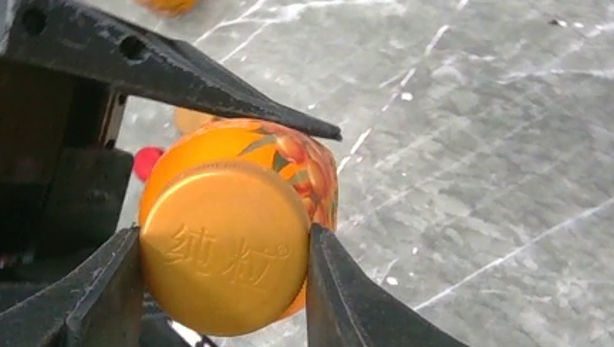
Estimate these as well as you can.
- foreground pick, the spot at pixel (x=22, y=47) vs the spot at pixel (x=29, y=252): The spot at pixel (x=22, y=47)
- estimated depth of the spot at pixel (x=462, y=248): 471 millimeters
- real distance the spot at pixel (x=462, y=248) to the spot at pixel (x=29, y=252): 339 millimeters
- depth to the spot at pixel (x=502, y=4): 478 millimeters
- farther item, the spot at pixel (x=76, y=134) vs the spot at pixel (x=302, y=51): The spot at pixel (x=302, y=51)
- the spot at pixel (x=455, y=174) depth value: 477 millimeters
